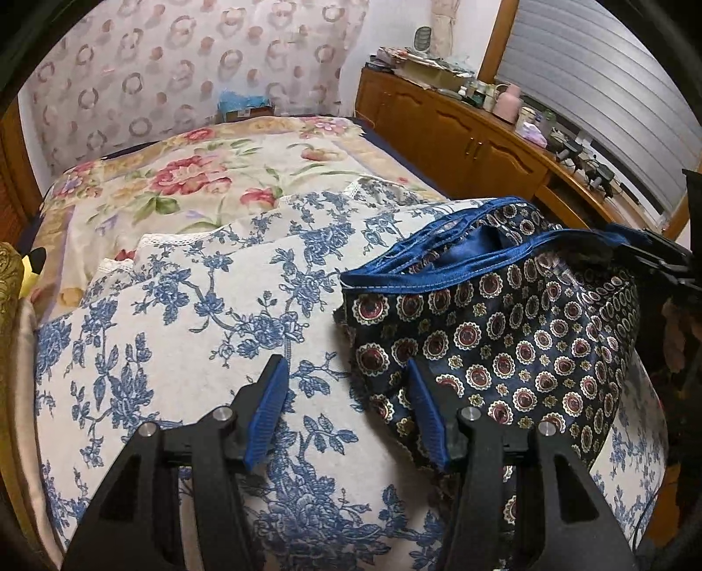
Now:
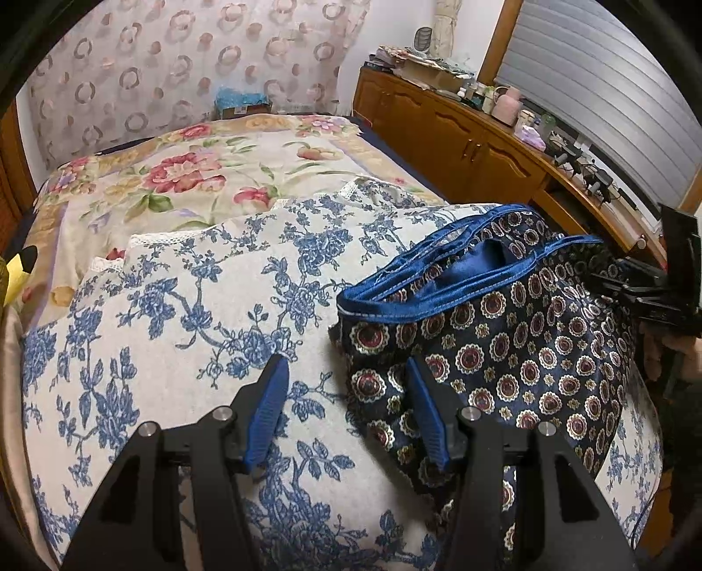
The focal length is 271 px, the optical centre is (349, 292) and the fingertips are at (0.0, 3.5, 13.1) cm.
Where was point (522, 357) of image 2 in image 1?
[518, 337]
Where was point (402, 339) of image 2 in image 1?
[404, 311]
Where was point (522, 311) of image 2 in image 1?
[518, 293]
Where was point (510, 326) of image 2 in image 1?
[506, 306]
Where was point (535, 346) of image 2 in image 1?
[530, 328]
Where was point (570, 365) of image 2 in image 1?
[565, 347]
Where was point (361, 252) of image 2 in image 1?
[363, 244]
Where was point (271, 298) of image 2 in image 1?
[279, 285]
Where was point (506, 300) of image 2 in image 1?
[502, 281]
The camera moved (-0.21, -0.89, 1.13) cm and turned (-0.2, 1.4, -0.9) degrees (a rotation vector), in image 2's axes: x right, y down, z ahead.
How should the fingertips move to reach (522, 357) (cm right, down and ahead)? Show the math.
Match in image 1: (518, 337)
Lens distortion: too large to triangulate
Depth by eye: about 14.2 cm
Right of the camera: about 11.0 cm
Down from the camera: about 4.1 cm
Offset = (right, down, depth) - fingertips = (11.0, 4.1, 14.2) - (0.0, 3.5, 13.1) = (11.0, 0.6, 1.1) cm
If I closed now, would that point be between the fingertips? no
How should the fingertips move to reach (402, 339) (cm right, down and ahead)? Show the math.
Match in image 1: (404, 311)
Lens distortion: too large to triangulate
Depth by eye: about 11.8 cm
Right of the camera = (x - centre x) * depth / focal length = (402 - 349) * 11.8 / 271 = 2.3 cm
Down from the camera = (y - centre y) * depth / focal length = (339 - 292) * 11.8 / 271 = 2.0 cm
Offset = (right, down, depth) - fingertips = (2.3, 2.0, 11.8) - (0.0, 3.5, 13.1) = (2.3, -1.5, -1.3) cm
If I closed now, would that point be between the fingertips? maybe
